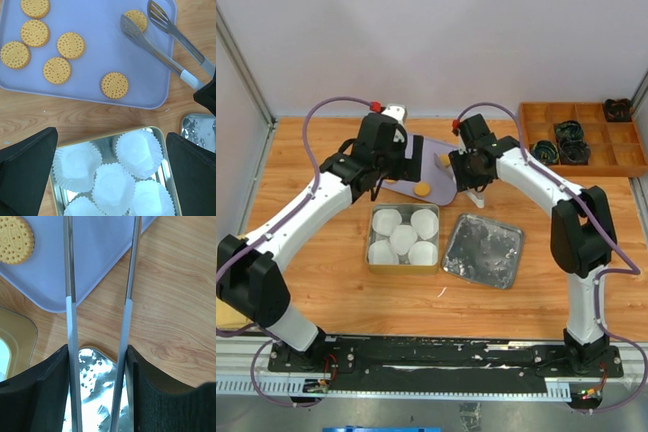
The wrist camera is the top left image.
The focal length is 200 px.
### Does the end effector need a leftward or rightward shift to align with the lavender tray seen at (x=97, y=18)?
left

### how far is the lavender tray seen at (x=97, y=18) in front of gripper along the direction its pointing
about 0.274 metres

